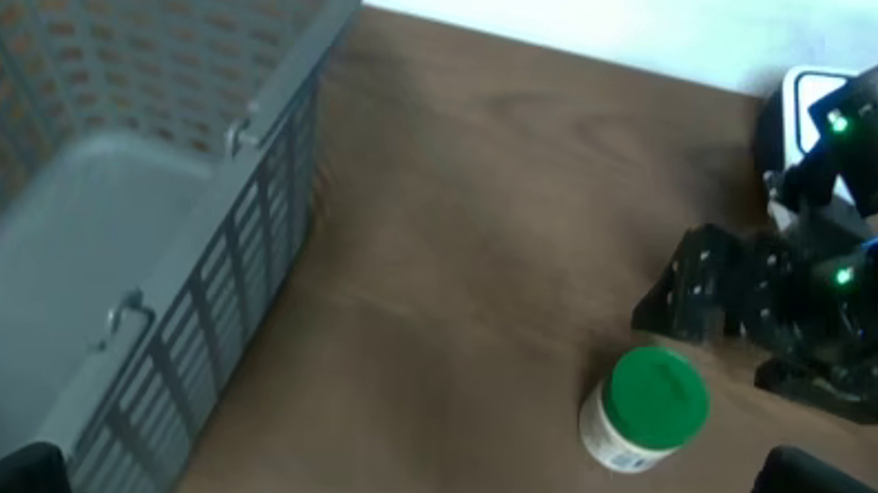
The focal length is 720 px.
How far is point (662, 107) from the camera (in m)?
0.729
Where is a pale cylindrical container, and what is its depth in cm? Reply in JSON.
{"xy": [644, 412], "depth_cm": 46.8}
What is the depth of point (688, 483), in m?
0.526
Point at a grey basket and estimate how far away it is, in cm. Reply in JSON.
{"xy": [9, 51], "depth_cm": 52.4}
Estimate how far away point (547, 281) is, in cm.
61.1
